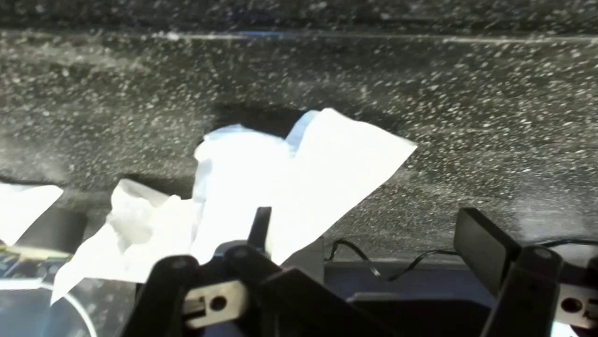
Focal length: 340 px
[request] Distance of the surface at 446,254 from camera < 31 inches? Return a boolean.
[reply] true
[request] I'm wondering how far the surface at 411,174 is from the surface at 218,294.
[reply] 8.6 inches
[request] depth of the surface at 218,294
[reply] 3.9 inches
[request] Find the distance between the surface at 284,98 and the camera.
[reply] 7.6 inches
